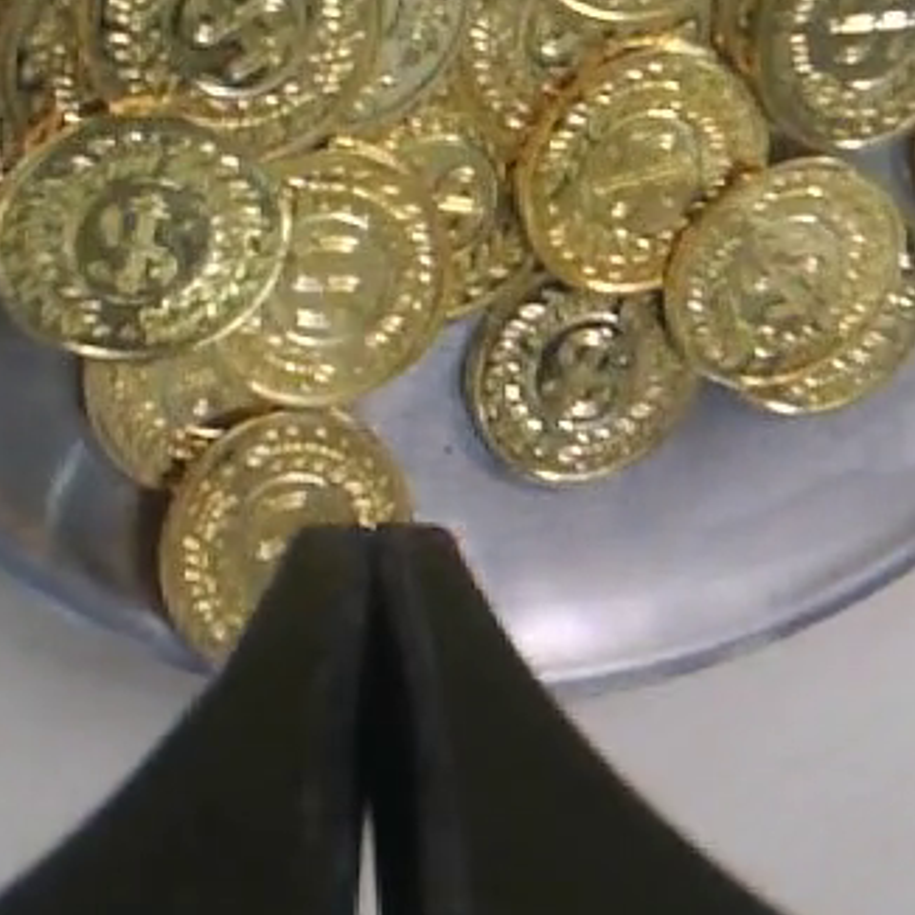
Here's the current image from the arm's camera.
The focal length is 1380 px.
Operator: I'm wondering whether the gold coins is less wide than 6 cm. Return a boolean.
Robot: True
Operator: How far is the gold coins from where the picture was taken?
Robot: ~17.8 cm.
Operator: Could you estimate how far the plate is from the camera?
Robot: ~20.5 cm.
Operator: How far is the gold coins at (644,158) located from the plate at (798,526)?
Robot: ~6.5 cm.
